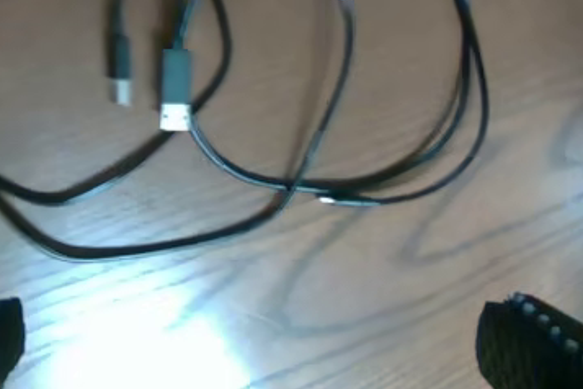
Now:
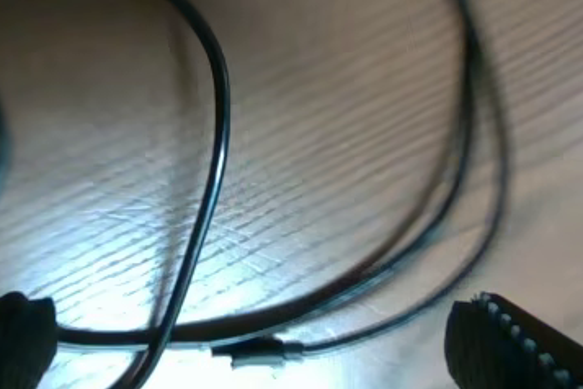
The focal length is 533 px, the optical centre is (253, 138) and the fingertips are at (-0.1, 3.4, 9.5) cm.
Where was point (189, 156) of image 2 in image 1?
[317, 79]
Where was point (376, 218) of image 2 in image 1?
[412, 133]
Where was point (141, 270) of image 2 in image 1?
[285, 141]
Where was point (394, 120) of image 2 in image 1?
[424, 76]
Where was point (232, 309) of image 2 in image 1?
[333, 175]
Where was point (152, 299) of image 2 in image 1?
[287, 161]
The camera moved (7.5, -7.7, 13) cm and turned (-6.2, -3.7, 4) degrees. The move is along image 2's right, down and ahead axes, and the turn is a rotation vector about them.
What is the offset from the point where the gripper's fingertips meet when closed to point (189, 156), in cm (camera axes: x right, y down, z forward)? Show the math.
Match in image 1: (317, 79)
Lens distortion: small
Corrected for the turn = (317, 79) rotated by (6.2, 3.7, -4) degrees = (347, 13)
Shift in x = 347 - 189 = 158 px
Pixels from centre = 347 - 253 = 94 px
Depth = (focal length · move right - pixels from centre · move ahead) / shift = (533 · 7.5 - 94 · 13) / 158 = (3997.5 - 1222) / 158 = 2775.5 / 158 = 17.6 cm
Right of the camera = (x - centre x) · depth / focal length = (189 - 253) · 17.6 / 533 = -2.1 cm
Down from the camera = (y - centre y) · depth / focal length = (156 - 138) · 17.6 / 533 = 0.6 cm
From the fingertips = (right, down, depth) - fingertips = (-2.1, 0.6, 17.6) - (-0.1, 3.4, 9.5) = (-2.0, -2.8, 8.1) cm
If I closed now, would that point be between the fingertips? no
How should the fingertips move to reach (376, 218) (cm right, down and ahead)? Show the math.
Match in image 1: (412, 133)
Lens distortion: small
Corrected for the turn = (412, 133) rotated by (6.2, 3.7, -4) degrees = (449, 62)
Shift in y = 62 - 218 = -156 px
Pixels from centre = 62 - 138 = -76 px
Depth = (focal length · move down - pixels from centre · move ahead) / shift = (533 · (-7.7) - (-76) · 13) / (-156) = (-4104.1 - (-988)) / (-156) = -3116.1 / (-156) = 20.0 cm
Right of the camera = (x - centre x) · depth / focal length = (376 - 253) · 20.0 / 533 = 4.6 cm
Down from the camera = (y - centre y) · depth / focal length = (218 - 138) · 20.0 / 533 = 3.0 cm
From the fingertips = (right, down, depth) - fingertips = (4.6, 3.0, 20.0) - (-0.1, 3.4, 9.5) = (4.7, -0.4, 10.5) cm
If I closed now, would that point be between the fingertips? no
